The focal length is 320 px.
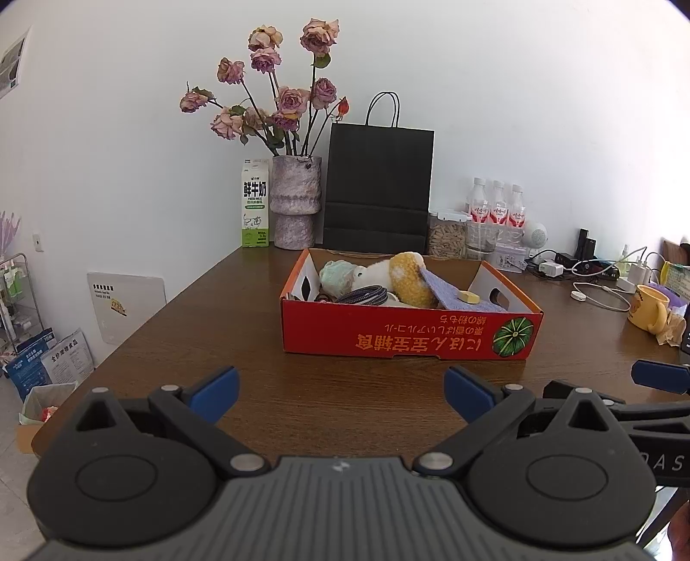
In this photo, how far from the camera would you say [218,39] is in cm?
70.0

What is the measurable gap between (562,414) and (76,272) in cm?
152.3

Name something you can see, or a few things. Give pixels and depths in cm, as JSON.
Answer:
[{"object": "red cardboard box", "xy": [406, 334], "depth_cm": 36.3}, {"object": "yellow-white plush", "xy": [400, 280], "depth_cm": 46.5}]

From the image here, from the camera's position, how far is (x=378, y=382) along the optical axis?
1.112 feet

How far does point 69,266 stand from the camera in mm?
1010

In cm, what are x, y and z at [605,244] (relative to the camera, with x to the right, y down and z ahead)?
(90.8, -15.3, 83.2)

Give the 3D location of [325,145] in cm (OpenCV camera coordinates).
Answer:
(-4.6, -38.4, 80.5)

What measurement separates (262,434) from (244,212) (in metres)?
0.653

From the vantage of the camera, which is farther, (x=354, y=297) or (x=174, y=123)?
(x=174, y=123)

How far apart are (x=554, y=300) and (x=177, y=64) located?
1.226 metres

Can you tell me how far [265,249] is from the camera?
0.811 meters

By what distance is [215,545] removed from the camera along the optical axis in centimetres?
3.5

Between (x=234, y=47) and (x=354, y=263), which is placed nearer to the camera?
(x=354, y=263)

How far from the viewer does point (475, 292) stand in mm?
555

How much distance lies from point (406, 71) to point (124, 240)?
1063 millimetres

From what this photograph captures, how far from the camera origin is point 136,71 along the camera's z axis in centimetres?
73.0

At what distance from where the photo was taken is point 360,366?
0.366 metres

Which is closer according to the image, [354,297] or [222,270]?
[354,297]
